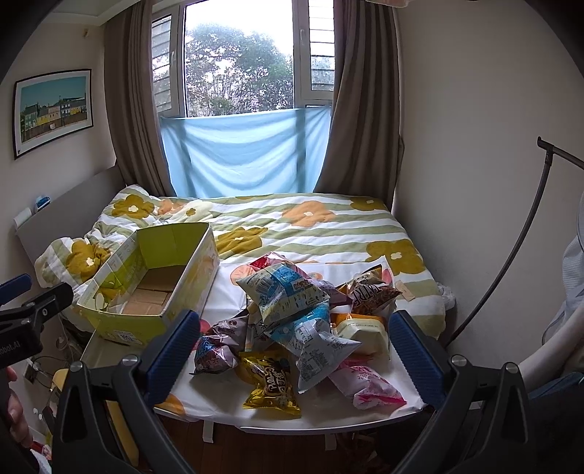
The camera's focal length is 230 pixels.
Between point (238, 201) and point (367, 310), the one that comes first in depth is point (367, 310).
The distance from the camera to point (287, 226) is 106.7cm.
The 3D distance between point (370, 280) and point (238, 201) comes to 106.9cm.
Looking through the camera, point (114, 162) is about 125.9cm away.
Of the pair point (472, 279) and point (370, 280), the one farther out is point (472, 279).
The vector from point (341, 162) to point (367, 310) has a length of 122.3cm.
